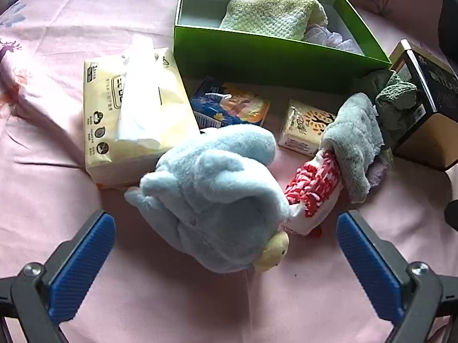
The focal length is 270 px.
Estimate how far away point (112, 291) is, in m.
0.158
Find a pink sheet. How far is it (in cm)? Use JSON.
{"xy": [12, 178], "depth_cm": 18.4}
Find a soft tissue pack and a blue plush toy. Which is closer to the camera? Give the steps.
Soft tissue pack: pixel (132, 113), depth ≈ 17.9 cm
Blue plush toy: pixel (219, 200), depth ≈ 14.2 cm
Compare the depths: 14.2 < 17.9
Closer to the camera: blue plush toy
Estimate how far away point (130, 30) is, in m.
0.325
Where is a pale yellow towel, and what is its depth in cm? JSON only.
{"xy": [270, 16], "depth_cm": 34.3}
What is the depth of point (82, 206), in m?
0.191
